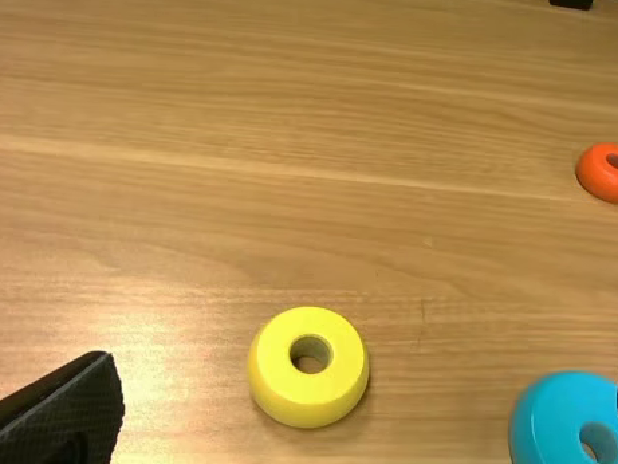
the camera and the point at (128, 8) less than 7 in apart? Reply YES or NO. NO
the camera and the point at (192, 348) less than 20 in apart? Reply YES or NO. YES
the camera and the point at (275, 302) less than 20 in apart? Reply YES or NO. YES
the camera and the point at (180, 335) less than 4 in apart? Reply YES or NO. NO
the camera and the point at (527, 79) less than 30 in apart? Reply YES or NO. YES
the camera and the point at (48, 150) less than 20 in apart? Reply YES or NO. YES
